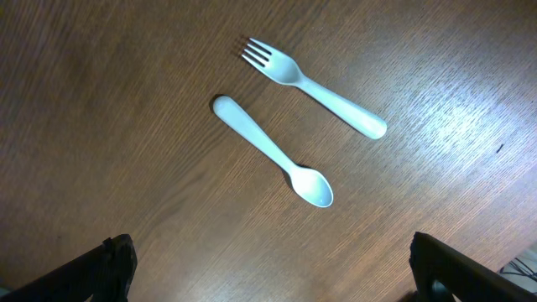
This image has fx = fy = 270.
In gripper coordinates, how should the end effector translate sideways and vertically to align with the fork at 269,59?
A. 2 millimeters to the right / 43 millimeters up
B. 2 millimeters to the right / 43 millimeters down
A
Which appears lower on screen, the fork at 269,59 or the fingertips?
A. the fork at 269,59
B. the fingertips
B
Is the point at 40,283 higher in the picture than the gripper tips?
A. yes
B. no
B
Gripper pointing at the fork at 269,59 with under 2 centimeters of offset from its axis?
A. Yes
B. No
B
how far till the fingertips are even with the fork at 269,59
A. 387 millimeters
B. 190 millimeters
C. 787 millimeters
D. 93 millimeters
B
